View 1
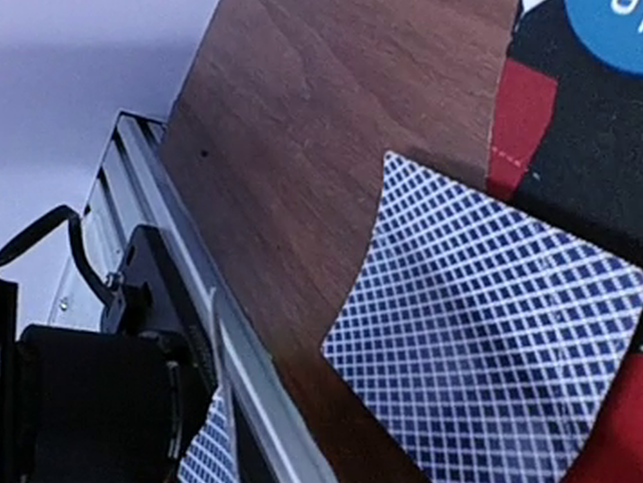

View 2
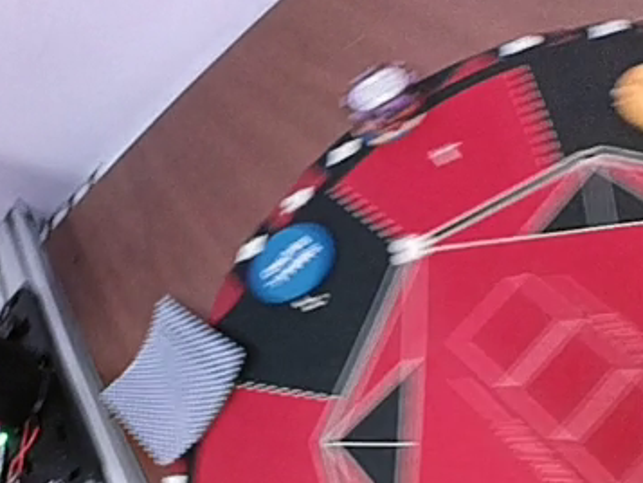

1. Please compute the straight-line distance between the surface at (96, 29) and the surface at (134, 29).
A string stretched from the surface at (96, 29) to the surface at (134, 29) would measure 35 millimeters.
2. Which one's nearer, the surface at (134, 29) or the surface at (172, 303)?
Measured from the camera, the closer of the surface at (134, 29) and the surface at (172, 303) is the surface at (172, 303).
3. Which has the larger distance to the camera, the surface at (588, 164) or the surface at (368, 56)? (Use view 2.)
Between the surface at (588, 164) and the surface at (368, 56), the one lying at greater depth is the surface at (368, 56).
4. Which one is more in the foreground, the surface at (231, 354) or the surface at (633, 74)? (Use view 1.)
In the comparison between the surface at (231, 354) and the surface at (633, 74), the closer to the camera is the surface at (633, 74).
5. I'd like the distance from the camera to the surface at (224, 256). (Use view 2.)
The surface at (224, 256) is at a depth of 389 millimeters.
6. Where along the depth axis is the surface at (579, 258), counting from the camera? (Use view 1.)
The distance between the lens and the surface at (579, 258) is 106 millimeters.
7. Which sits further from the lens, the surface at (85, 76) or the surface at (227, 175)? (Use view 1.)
From the camera's viewpoint, the farther of the surface at (227, 175) and the surface at (85, 76) is the surface at (85, 76).
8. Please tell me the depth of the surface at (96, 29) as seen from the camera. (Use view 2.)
The surface at (96, 29) is at a depth of 495 millimeters.
